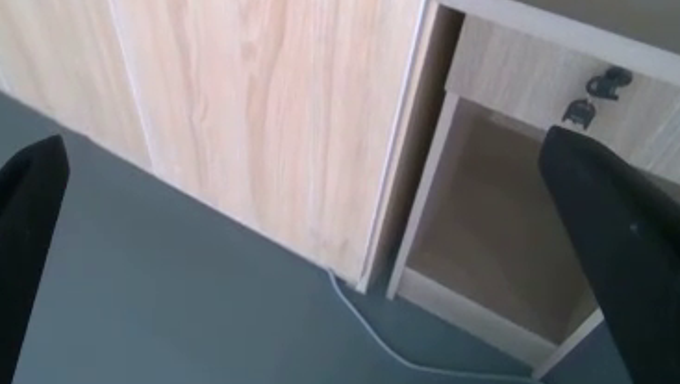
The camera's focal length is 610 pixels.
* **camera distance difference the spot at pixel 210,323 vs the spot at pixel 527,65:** 47.3 cm
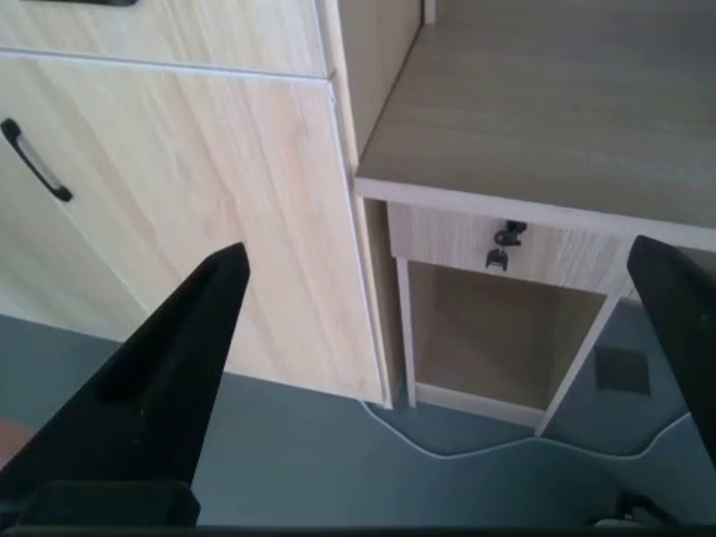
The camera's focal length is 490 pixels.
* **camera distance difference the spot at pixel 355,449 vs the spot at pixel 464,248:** 47.2 cm
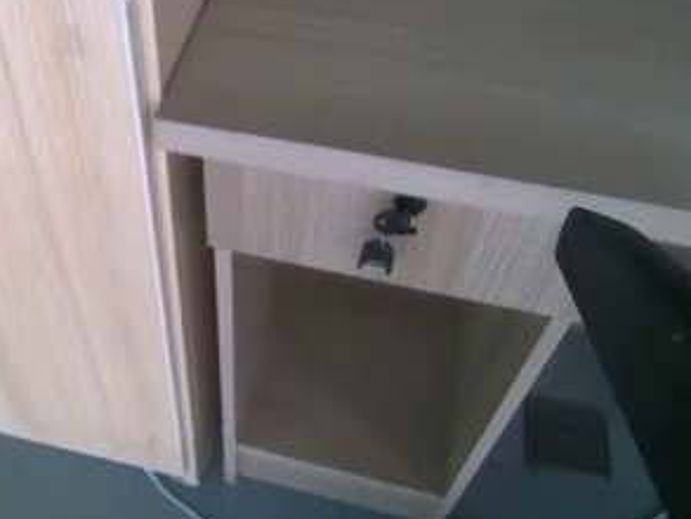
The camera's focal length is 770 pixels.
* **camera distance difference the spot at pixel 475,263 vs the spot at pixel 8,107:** 7.9 cm
